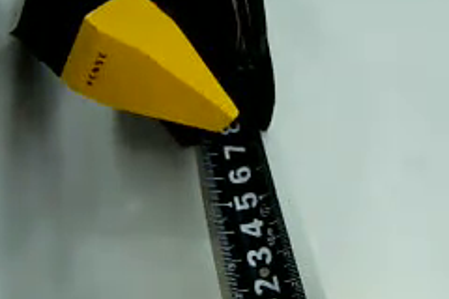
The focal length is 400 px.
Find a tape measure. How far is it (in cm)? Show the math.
Position in the image: (253, 251)
Edge pixels: (215, 250), (287, 229)
Size in the image = sqrt((287 - 215)**2 + (250 - 229)**2) = 75 px
True size ~ 2.3 cm
Depth = focal length * true size / size in the image = 400 * 2.3 / 75 = 12.3 cm
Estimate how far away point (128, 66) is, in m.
0.100
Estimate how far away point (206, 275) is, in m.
0.131
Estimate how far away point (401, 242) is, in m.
0.135
